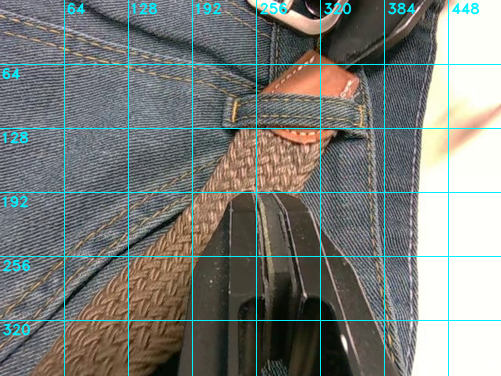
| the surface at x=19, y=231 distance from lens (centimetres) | 8.9 |
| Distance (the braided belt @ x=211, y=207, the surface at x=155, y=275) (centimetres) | 2.6 |
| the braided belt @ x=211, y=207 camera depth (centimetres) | 9.8 |
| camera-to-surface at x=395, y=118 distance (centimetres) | 12.2 |
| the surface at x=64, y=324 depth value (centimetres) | 8.6 |
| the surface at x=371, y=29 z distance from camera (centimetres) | 10.9 |
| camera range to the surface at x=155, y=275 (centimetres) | 8.6 |
